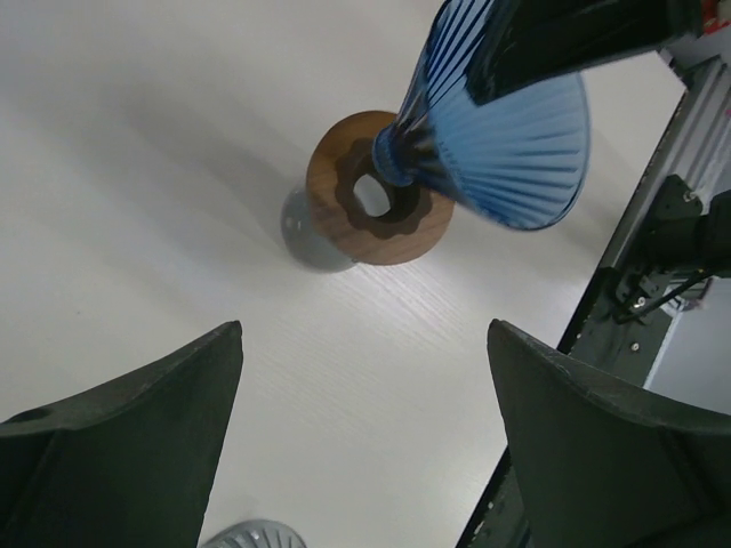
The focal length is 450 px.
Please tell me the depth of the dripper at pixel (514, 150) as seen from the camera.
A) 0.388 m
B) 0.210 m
B)
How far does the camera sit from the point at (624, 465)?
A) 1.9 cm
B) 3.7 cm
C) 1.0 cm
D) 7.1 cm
D)
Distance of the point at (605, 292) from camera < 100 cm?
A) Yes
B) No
A)
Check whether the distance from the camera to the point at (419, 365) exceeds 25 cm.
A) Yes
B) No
A)
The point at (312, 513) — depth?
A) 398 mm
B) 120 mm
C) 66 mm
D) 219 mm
A)
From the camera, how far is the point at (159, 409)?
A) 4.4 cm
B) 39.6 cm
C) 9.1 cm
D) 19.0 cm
C)
